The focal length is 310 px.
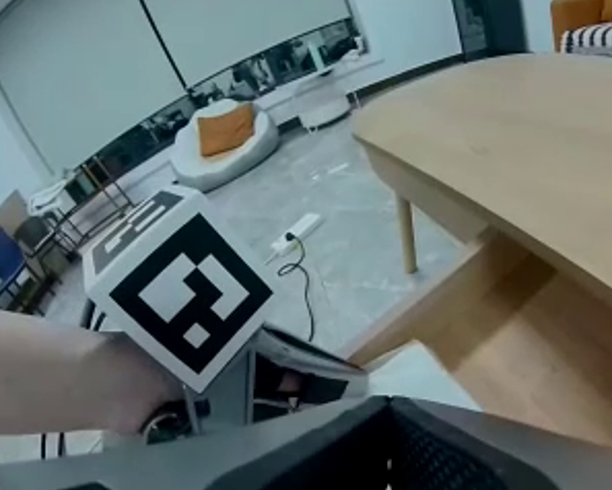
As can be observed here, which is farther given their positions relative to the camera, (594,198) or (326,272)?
(326,272)

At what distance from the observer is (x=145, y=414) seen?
0.16 metres

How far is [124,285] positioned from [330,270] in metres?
0.88

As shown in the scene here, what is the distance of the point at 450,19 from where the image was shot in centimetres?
248.8

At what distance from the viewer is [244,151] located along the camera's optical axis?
7.948ft

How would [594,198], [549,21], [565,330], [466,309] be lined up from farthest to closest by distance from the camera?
[549,21] > [466,309] > [565,330] > [594,198]

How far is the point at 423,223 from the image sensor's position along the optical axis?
945mm

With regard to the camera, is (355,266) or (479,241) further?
(355,266)

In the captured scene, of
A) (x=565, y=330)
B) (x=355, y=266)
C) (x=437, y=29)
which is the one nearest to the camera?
(x=565, y=330)

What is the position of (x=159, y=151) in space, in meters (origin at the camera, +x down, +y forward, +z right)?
(-0.925, 3.093, -1.501)

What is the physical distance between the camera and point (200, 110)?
106.04 inches

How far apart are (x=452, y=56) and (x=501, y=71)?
2.96 m

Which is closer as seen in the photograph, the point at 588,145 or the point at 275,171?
the point at 588,145

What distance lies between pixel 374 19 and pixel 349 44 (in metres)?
0.35

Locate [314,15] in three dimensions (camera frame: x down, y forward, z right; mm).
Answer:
(-2183, 2614, -31)

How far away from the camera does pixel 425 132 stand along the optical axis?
372mm

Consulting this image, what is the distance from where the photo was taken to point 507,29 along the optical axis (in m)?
1.77

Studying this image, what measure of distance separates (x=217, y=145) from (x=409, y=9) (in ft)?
7.19

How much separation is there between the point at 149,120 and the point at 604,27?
354.3 centimetres

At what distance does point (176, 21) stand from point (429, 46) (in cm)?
242.6

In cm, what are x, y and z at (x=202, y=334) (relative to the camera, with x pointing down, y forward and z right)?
(3.9, 13.7, -4.6)

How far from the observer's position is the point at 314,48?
7.343 feet

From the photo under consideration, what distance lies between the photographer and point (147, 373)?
0.517ft
